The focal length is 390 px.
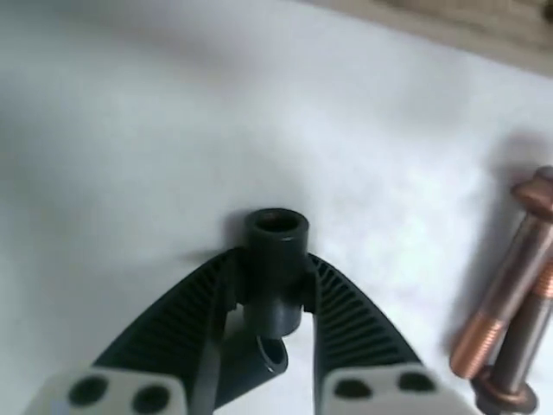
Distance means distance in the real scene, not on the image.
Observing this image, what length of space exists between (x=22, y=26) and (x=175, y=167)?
0.051 metres

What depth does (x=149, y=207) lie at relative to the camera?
0.120 meters

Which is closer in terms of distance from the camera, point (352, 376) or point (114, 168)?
point (352, 376)

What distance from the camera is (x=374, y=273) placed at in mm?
129

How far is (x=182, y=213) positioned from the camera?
12.1 cm

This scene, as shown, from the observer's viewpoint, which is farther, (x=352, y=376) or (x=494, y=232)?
(x=494, y=232)

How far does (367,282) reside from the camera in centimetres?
13.1

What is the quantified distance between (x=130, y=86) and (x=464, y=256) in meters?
0.111

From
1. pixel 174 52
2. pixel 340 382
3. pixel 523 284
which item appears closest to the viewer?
pixel 340 382

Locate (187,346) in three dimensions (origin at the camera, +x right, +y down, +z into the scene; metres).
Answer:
(-0.022, 0.032, 0.091)

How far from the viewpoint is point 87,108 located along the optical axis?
0.350ft

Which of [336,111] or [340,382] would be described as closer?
[340,382]

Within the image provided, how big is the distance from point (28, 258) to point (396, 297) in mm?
124

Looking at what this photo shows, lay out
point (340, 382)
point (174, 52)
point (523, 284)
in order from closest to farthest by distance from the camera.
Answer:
point (340, 382), point (174, 52), point (523, 284)

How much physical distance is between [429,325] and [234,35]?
0.370ft

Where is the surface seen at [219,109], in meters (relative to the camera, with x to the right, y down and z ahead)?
(-0.017, -0.027, 0.106)

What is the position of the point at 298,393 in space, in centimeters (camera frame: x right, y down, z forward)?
(0.6, 7.7, 16.2)

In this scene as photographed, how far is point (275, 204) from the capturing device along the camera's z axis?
11.9 cm

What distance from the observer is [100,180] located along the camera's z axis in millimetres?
116

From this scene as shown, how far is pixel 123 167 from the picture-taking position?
11.4cm

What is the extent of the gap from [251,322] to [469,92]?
94 millimetres

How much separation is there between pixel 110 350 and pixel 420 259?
0.092 metres

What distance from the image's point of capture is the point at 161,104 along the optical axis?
0.105 meters
